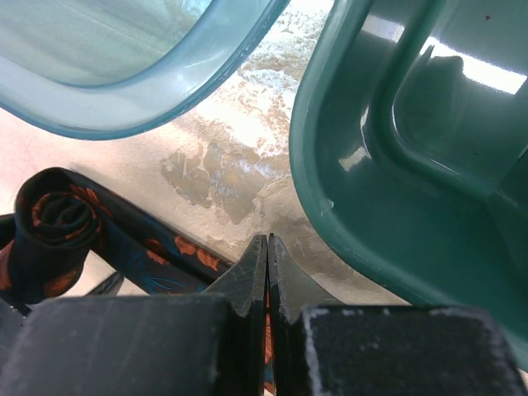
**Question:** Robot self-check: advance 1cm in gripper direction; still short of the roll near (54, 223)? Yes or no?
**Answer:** Yes.

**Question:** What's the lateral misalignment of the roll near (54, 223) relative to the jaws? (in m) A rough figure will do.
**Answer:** Left by 0.12m.

